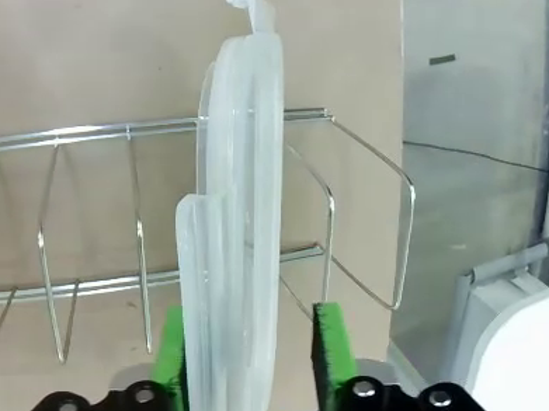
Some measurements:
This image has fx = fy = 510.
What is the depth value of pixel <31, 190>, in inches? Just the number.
9.9
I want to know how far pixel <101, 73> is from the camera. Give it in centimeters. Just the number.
24.1
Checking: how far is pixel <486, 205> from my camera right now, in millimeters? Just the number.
1548
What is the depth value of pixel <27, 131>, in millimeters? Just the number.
239
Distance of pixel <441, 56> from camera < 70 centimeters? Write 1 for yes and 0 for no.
0
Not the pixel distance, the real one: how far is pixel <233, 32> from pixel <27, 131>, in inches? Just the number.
4.7
